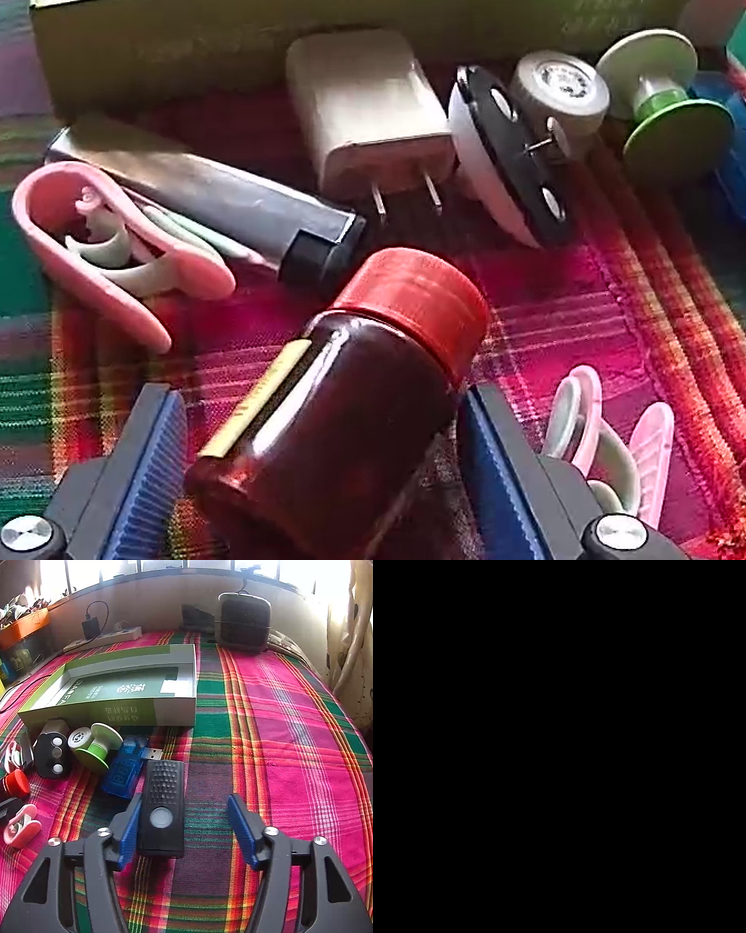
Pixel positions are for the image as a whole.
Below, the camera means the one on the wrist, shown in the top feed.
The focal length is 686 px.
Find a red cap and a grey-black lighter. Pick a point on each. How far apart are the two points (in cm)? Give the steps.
Red cap: pixel (415, 307), depth ≈ 11.4 cm
Grey-black lighter: pixel (209, 189), depth ≈ 15.1 cm
Offset across the image ≈ 4.6 cm
Depth offset = 15.1 − 11.4 = 3.7 cm
Distance = √(offset across the image² + depth offset²) = √(4.6² + 3.7²) = 5.9 cm
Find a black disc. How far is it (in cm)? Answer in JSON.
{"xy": [515, 156], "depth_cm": 14.6}
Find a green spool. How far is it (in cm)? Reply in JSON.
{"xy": [663, 107], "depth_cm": 16.1}
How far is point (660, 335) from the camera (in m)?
0.145
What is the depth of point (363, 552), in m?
0.098
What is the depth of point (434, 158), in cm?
15.7
